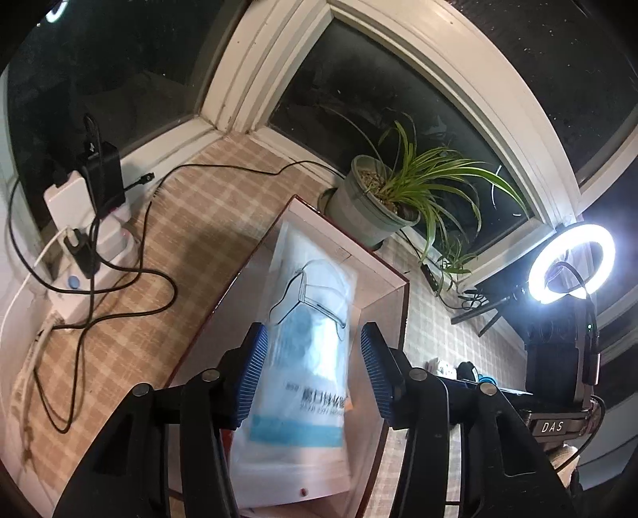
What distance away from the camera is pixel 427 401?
61mm

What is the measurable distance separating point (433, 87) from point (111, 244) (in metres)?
0.51

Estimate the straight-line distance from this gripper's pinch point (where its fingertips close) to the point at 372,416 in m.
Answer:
0.14

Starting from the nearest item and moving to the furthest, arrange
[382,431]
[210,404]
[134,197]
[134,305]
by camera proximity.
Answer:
1. [210,404]
2. [382,431]
3. [134,305]
4. [134,197]

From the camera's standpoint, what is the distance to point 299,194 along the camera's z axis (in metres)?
0.43

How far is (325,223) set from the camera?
0.28 metres

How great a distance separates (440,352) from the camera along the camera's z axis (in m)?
0.43

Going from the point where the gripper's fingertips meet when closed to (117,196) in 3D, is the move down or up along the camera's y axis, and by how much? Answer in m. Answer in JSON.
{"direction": "up", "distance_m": 0.102}

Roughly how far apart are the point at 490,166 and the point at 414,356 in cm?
40.7

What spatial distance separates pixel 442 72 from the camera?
0.26m

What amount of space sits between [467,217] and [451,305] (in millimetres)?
216

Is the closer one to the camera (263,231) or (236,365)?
(236,365)

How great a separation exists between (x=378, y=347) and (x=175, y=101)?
0.41 metres

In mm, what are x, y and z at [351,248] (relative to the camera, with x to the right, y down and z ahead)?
(41, -22, 289)

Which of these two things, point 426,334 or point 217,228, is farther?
point 426,334

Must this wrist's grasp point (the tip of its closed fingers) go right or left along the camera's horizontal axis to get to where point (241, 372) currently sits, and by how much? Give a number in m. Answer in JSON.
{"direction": "left", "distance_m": 0.026}

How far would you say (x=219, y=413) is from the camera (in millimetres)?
64

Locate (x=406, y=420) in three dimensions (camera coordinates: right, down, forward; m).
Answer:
(0.030, 0.051, 0.066)

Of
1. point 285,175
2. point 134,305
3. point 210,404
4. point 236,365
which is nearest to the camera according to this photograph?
point 210,404

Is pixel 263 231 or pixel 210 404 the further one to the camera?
pixel 263 231

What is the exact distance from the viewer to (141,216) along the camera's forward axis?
24.8cm

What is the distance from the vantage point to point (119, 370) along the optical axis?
0.537ft

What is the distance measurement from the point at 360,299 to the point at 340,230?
0.356 ft

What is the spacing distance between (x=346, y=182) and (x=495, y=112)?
0.30m

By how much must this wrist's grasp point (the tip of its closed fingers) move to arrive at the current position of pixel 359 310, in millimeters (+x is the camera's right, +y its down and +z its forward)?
(64, 28, 221)

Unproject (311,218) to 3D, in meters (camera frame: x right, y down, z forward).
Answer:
(-0.005, -0.055, 0.274)

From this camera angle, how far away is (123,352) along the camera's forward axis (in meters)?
0.17
